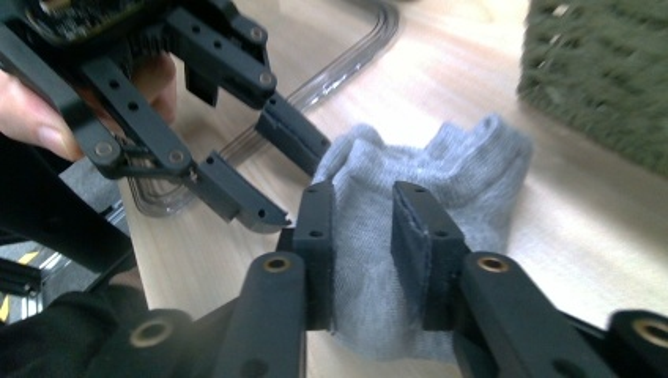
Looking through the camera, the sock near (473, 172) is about 110 mm away.
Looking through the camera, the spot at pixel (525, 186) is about 134 mm away.
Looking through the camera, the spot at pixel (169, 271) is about 179 mm away.
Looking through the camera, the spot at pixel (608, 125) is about 122 mm away.
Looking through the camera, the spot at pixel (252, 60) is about 143 mm away.
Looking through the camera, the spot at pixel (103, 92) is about 117 mm away.
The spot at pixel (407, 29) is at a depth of 206 mm.
